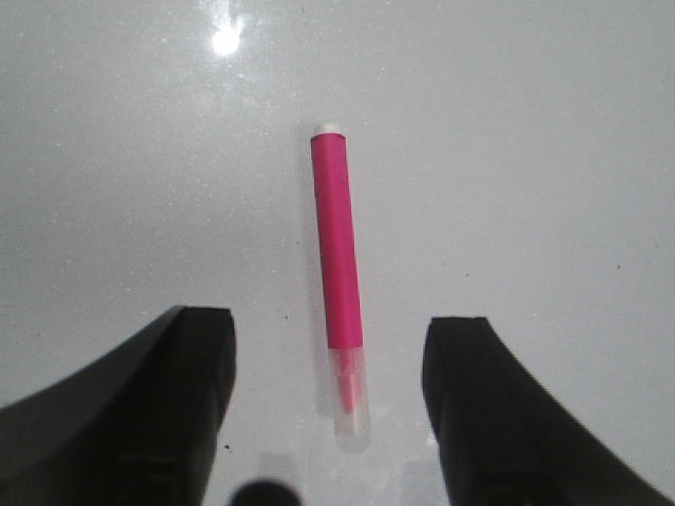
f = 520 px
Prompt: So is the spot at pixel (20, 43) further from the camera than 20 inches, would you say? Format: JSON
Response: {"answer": false}

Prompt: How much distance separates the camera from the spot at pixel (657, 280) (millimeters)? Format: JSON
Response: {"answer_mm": 246}

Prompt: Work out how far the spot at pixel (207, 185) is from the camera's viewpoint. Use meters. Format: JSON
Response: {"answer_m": 0.231}

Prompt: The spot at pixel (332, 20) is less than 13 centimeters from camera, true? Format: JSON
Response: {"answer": false}

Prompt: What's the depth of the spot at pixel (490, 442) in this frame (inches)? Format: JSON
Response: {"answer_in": 3.1}

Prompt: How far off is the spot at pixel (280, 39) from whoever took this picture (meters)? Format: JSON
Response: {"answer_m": 0.243}

